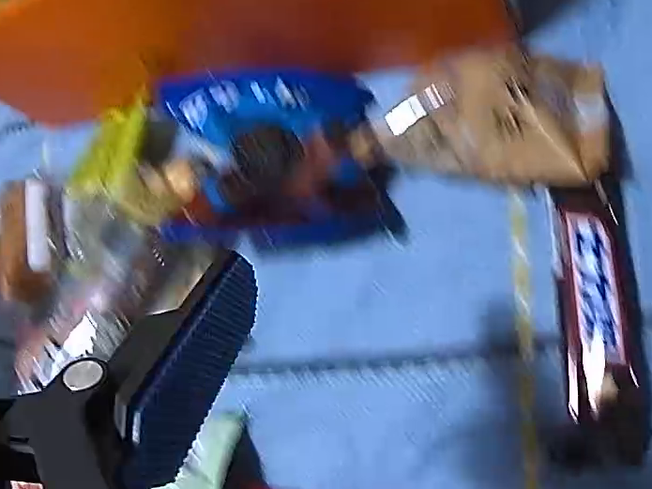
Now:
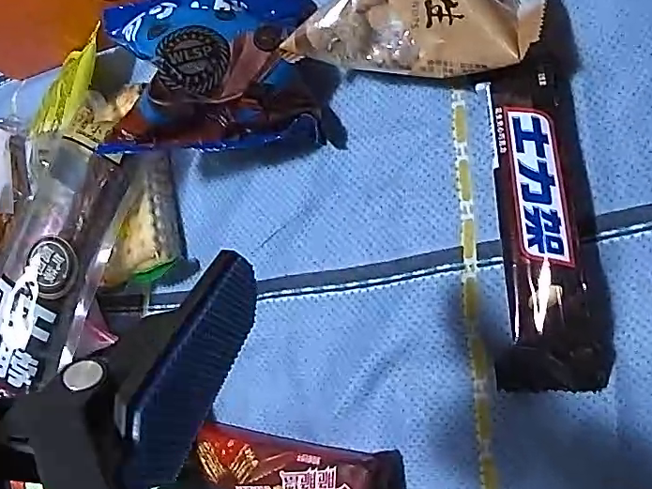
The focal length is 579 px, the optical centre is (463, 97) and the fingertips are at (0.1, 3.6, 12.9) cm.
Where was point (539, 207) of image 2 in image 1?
[595, 308]
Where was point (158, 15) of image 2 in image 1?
[221, 101]
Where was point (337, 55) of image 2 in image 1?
[407, 159]
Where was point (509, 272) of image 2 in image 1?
[567, 364]
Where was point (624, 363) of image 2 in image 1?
out of view
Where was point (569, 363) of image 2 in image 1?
[615, 442]
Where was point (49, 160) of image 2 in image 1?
[96, 226]
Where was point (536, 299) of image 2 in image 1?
[590, 388]
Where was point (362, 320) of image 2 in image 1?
[418, 397]
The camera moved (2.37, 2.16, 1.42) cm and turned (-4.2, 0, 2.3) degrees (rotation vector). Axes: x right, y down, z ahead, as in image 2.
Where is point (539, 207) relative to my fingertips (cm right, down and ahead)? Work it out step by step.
Match in image 1: (595, 308)
Lens distortion: too large to triangulate
Estimated depth ≈ 16.8 cm
Right of the camera = (x - centre x) · depth / focal length = (539 - 463) · 16.8 / 579 = 2.2 cm
Down from the camera = (y - centre y) · depth / focal length = (207 - 97) · 16.8 / 579 = 3.2 cm
From the fingertips = (right, down, depth) - fingertips = (2.2, 3.2, 16.8) - (0.1, 3.6, 12.9) = (2.1, -0.4, 3.9) cm
Between the fingers? no
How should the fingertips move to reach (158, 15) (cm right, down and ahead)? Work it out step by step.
Match in image 1: (221, 101)
Lens distortion: too large to triangulate
Estimated depth ≈ 20.6 cm
Right of the camera ≈ -12.2 cm
Down from the camera ≈ -3.2 cm
From the fingertips = (right, down, depth) - fingertips = (-12.2, -3.2, 20.6) - (0.1, 3.6, 12.9) = (-12.3, -6.8, 7.7) cm
Between the fingers? no
